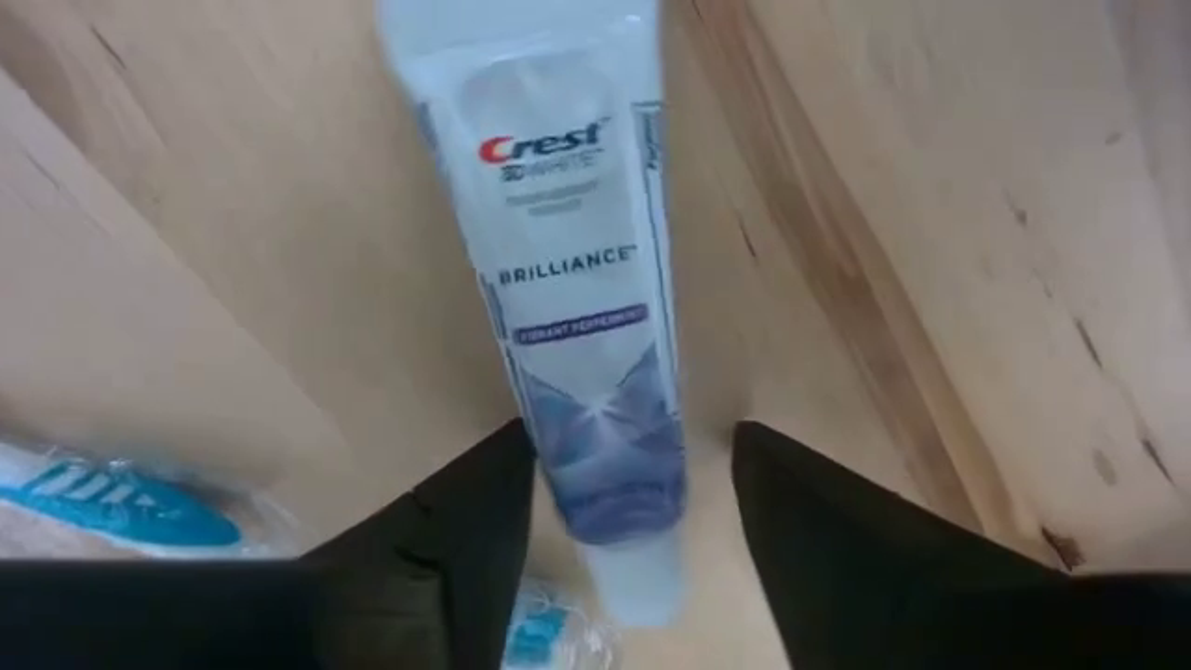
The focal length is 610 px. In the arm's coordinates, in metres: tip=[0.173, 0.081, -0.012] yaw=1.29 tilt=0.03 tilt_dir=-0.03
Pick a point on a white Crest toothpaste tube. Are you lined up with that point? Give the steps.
White Crest toothpaste tube: at (566, 280)
Going straight down, the gripper lands at: (647, 442)
Gap right in the picture ≈ -0.015 m
Gap up in the picture ≈ 0.036 m
Picture right, in the arm's axes = (cos(yaw), sin(yaw)) = (cos(1.29), sin(1.29)) = (0.277, 0.961)
Picture up, in the arm's axes = (-sin(yaw), cos(yaw)) = (-0.961, 0.277)
Move = gap right * picture right + gap up * picture up = -0.015 * (0.277, 0.961) + 0.036 * (-0.961, 0.277) = (-0.039, -0.004) m
Target = tip + move = (0.173, 0.081) + (-0.039, -0.004) = (0.134, 0.077) m
Length of the move = sqrt((-0.039)^2 + (-0.004)^2) = 0.039 m
Lined up (within 0.02 m)? 0.039 >= 0.02, so no
